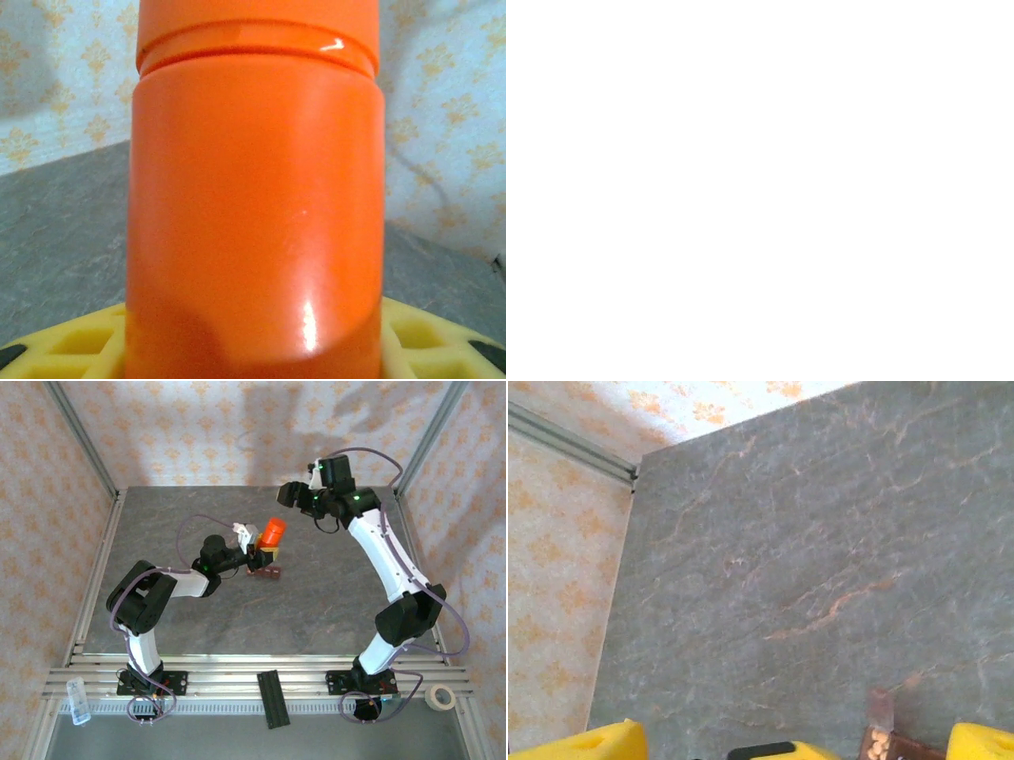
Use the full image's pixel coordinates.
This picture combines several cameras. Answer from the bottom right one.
**Question:** what depth is pixel column 801, row 429 at
Use millimetres. A rough figure will do. Leave out the unit.
**Answer:** 543

**Question:** From the camera, how far is pixel column 819, row 613 (millimetres)? A rough figure will do. Leave out the unit.
**Answer:** 452

**Question:** Could you work out the distance between pixel column 819, row 613 and pixel column 632, row 530 (millimetres)? A rough figure will do. Leave out the unit.
**Answer:** 432

**Question:** In terms of distance to the camera, which is greater: pixel column 736, row 752 or pixel column 632, row 530?
**Answer:** pixel column 632, row 530

**Question:** From this vantage point, how far off is pixel column 654, row 552 (millimetres)? A rough figure will do. Leave out the unit.
**Answer:** 690

